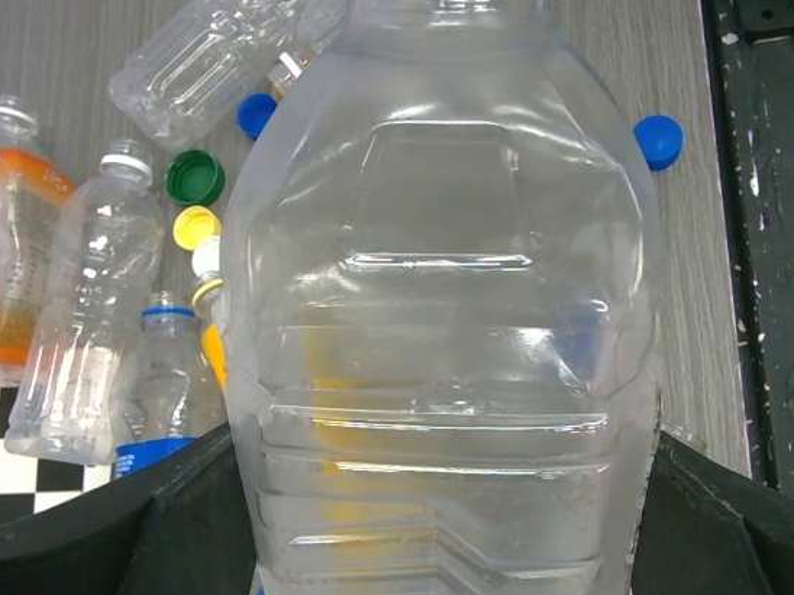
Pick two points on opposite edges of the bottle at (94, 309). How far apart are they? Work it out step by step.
Real span ≈ 20.4 cm
Edges: (60, 459), (134, 141)
Span in the image = √((134 − 60)² + (459 − 141)²) = 326 px
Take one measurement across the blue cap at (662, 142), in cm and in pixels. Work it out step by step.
Real span ≈ 3.0 cm
Edges: (652, 117), (671, 164)
Span in the image = √((671 − 652)² + (164 − 117)²) = 51 px
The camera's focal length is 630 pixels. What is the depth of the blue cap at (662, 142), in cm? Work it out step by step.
Distance from the camera = focal length × real span / span in the image = 630 × 3.0 / 51 = 37.1 cm
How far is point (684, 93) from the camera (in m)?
0.38
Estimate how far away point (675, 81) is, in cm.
37.8
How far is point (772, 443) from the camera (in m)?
0.33
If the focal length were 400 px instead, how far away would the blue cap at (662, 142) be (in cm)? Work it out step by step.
Distance from the camera = focal length × real span / span in the image = 400 × 3.0 / 51 = 23.5 cm
